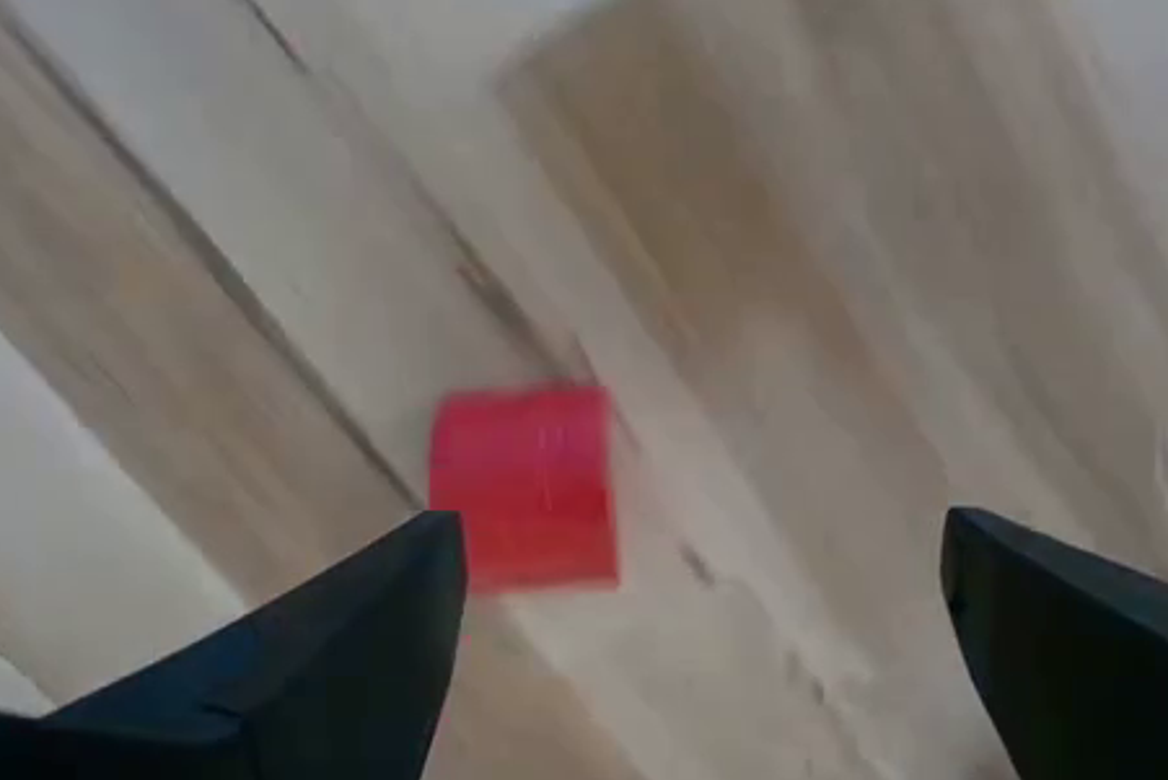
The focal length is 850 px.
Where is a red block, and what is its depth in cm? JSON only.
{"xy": [521, 459], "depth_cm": 14.3}
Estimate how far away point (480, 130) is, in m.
0.14
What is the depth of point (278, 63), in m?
0.14
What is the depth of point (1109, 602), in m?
0.08
